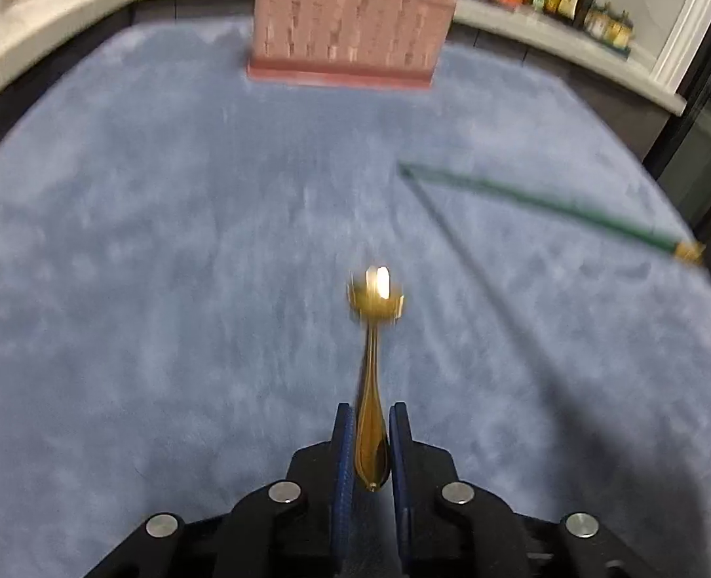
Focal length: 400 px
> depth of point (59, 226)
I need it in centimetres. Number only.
19.4
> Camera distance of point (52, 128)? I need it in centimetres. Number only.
25.4
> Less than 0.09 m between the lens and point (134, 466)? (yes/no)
no
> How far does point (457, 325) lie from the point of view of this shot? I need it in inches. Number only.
7.8
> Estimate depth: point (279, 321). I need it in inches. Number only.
7.2
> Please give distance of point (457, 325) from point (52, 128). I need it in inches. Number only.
14.0
